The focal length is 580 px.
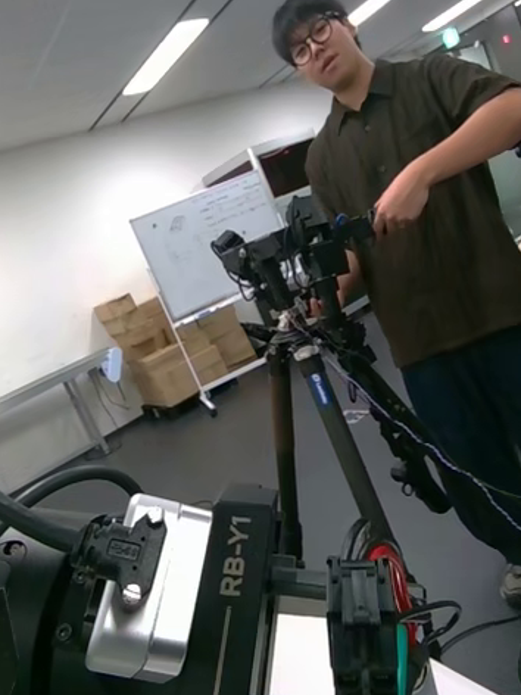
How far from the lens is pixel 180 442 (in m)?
4.18

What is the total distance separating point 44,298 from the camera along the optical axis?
4.77 meters

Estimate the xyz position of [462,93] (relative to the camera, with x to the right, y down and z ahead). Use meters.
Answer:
(0.434, -0.545, 1.207)

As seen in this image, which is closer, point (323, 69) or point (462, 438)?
point (323, 69)

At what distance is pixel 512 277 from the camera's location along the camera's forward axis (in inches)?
52.57

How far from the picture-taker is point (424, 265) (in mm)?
1381

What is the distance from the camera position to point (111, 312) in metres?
4.80

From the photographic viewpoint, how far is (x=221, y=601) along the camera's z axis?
0.18 meters

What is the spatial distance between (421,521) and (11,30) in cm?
330.9

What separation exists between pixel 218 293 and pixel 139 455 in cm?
137.5

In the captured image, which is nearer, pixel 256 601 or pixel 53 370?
pixel 256 601

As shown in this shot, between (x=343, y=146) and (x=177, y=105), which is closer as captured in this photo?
(x=343, y=146)

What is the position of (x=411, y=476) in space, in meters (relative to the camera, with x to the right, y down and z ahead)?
(0.267, 0.228, 1.027)

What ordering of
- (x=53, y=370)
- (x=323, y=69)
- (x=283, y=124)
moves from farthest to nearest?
(x=283, y=124), (x=53, y=370), (x=323, y=69)

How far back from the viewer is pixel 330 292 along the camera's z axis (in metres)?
0.97

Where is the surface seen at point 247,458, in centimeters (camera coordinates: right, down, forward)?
(-7.2, 64.9, 341.8)

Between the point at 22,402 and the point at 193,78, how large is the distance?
308.0cm

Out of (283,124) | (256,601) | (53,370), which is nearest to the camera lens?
(256,601)

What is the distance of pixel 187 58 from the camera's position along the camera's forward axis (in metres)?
4.46

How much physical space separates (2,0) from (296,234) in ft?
9.35

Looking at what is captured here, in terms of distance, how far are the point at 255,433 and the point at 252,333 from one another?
4.992ft

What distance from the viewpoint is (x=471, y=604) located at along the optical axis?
1684 millimetres

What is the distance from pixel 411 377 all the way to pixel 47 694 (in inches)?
55.87
